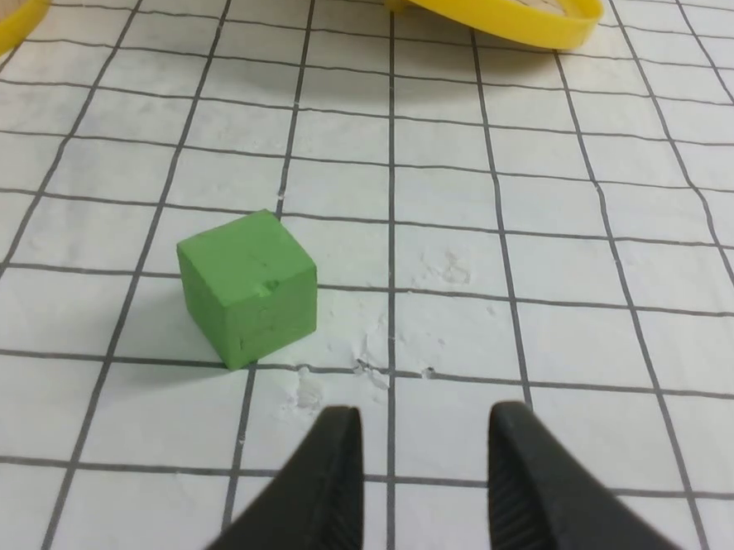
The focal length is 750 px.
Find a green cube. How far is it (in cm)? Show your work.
Pixel: (247, 267)
Edge pixels: (221, 225), (280, 347)
Size in pixels = √((280 - 221)² + (347 - 225)²) = 136 px
Real size ≈ 4.6 cm
Distance = focal length · real size / size in pixels = 750 · 4.6 / 136 = 25.4 cm
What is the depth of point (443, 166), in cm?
34.8
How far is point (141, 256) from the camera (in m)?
0.289
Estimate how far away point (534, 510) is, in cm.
8.6
